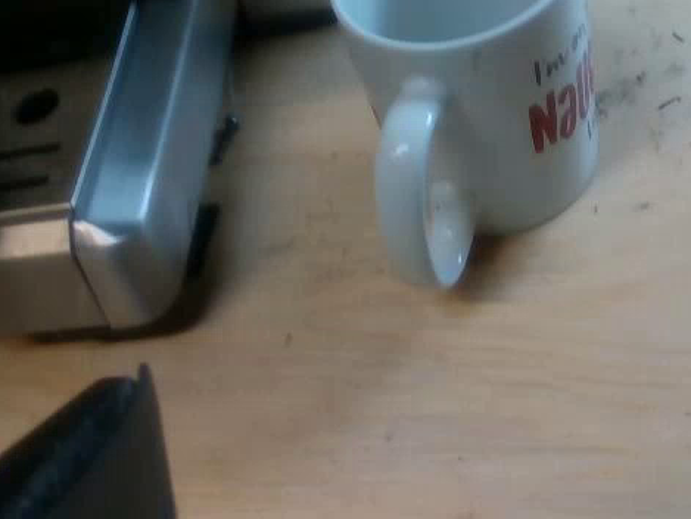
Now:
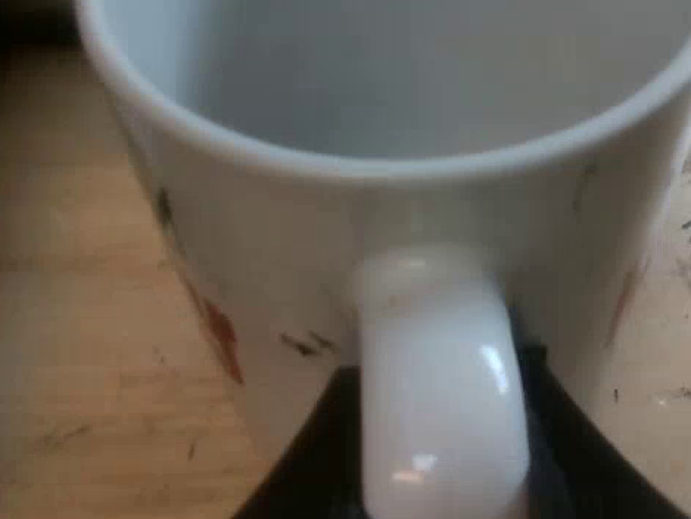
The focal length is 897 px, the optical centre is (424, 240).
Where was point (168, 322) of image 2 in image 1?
[335, 187]
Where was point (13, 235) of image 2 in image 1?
[254, 148]
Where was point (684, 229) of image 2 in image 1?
[659, 109]
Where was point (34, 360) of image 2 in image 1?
[265, 210]
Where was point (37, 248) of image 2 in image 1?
[266, 154]
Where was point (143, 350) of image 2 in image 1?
[321, 202]
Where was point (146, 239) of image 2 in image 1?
[324, 145]
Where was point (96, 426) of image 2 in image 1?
[296, 240]
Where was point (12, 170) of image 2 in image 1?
[253, 115]
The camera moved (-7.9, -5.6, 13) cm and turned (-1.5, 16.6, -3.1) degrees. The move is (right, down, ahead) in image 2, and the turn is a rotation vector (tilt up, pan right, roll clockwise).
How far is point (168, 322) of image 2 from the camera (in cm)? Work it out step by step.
Match in image 1: (335, 187)
Lens distortion: small
With the camera's turn undone = (335, 187) rotated by (1.5, -16.6, 3.1) degrees = (60, 146)
Parallax in y = 146 - 322 = -176 px
Pixels from centre = 146 - 240 = -94 px
Depth = (focal length * move down - pixels from centre * move ahead) / parallax = (897 * (-5.6) - (-94) * 13) / (-176) = (-5023.2 - (-1222)) / (-176) = -3801.2 / (-176) = 21.6 cm
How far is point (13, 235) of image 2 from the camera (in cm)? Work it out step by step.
Match in image 1: (254, 148)
Lens distortion: small
With the camera's turn undone = (254, 148) rotated by (1.5, -16.6, 3.1) degrees = (-34, 95)
Parallax in y = 95 - 235 = -140 px
Pixels from centre = 95 - 240 = -145 px
Depth = (focal length * move down - pixels from centre * move ahead) / parallax = (897 * (-5.6) - (-145) * 13) / (-140) = (-5023.2 - (-1885)) / (-140) = -3138.2 / (-140) = 22.4 cm
